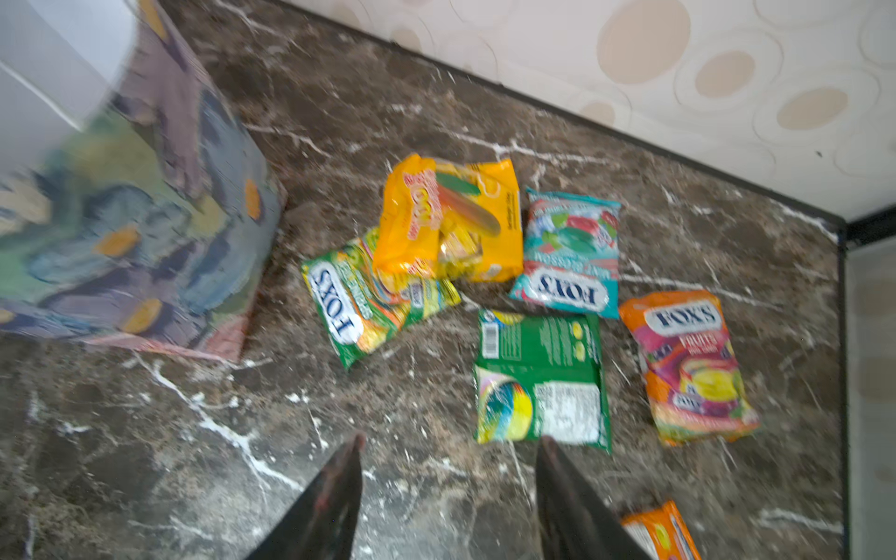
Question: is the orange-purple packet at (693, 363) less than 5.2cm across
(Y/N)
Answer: N

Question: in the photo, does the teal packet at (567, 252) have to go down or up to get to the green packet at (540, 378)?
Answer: Down

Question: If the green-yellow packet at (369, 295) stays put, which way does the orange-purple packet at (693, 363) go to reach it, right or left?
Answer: Left

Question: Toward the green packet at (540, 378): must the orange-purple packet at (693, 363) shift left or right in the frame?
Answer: Left

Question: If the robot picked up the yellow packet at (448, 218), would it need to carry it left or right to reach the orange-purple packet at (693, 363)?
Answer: Right

